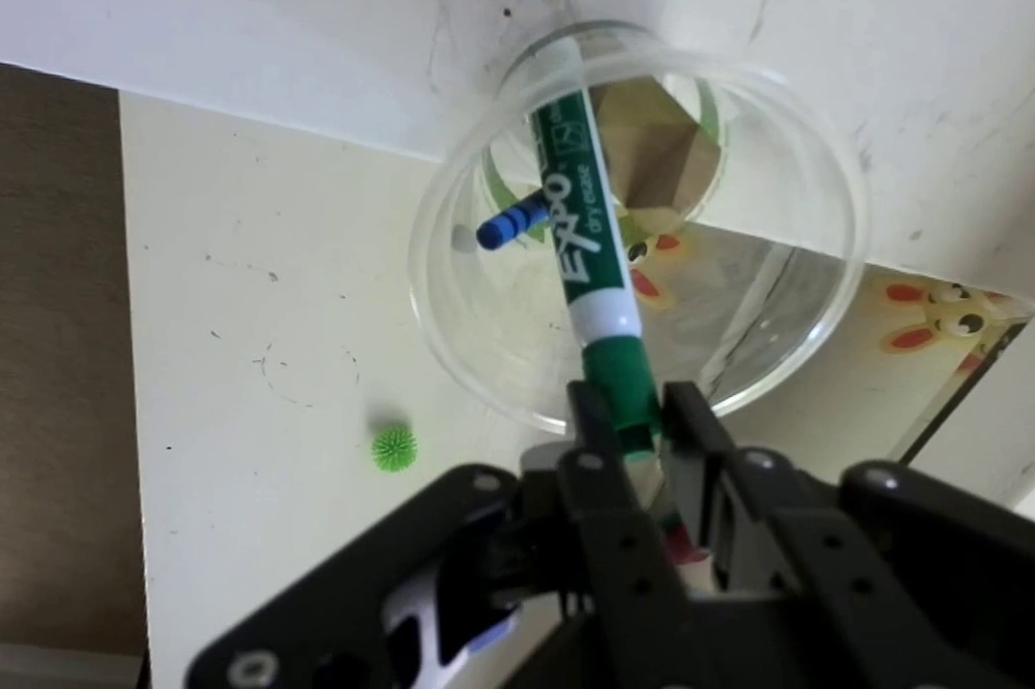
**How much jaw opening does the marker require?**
Maybe 17 mm.

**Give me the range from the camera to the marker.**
189 mm, roughly.

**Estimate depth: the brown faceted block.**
I'd estimate 208 mm.

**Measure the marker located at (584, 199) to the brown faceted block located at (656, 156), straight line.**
Around 33 mm, point to point.

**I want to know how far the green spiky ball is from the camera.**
Estimated at 617 mm.

